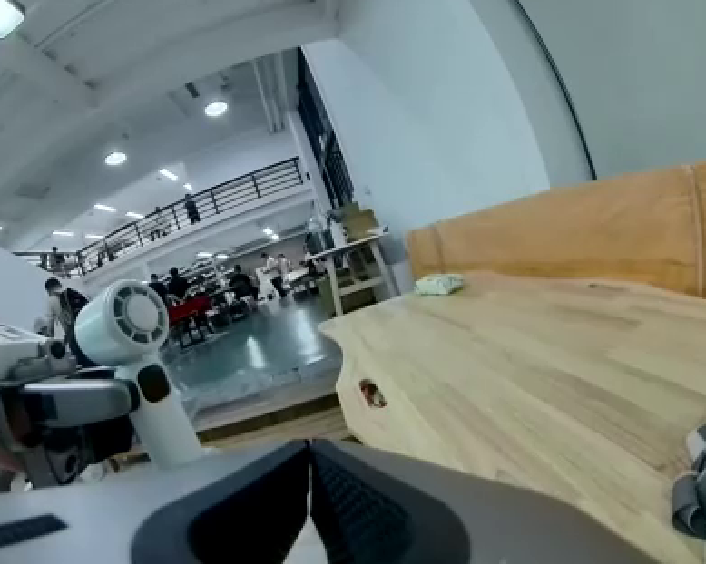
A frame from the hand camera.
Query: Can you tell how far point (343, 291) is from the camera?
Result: About 2.03 metres.
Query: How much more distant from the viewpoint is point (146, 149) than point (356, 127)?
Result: About 2.29 metres.
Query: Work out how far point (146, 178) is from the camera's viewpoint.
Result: About 4.90 metres.
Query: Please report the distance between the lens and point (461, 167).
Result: About 1.21 metres.
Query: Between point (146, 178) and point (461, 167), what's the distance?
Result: About 6.46 metres.
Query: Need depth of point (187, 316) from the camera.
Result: About 4.09 metres.
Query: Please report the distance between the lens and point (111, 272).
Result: About 4.82 metres.
